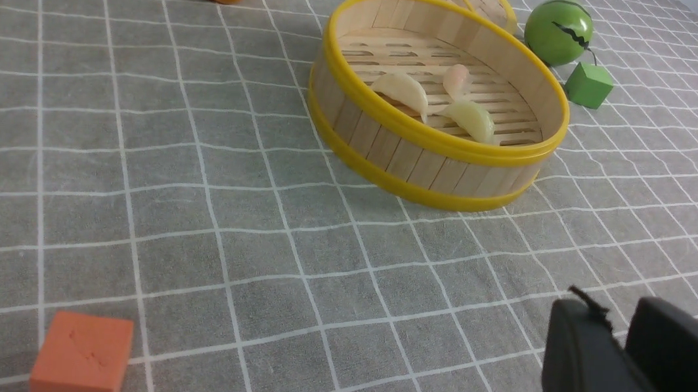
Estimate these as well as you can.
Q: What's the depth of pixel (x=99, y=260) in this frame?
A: 13.9 inches
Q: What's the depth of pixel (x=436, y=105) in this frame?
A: 20.0 inches
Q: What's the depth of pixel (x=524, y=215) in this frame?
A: 20.6 inches
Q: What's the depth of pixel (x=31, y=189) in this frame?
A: 14.6 inches
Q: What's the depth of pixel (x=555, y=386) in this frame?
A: 4.1 inches
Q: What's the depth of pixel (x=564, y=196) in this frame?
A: 22.1 inches
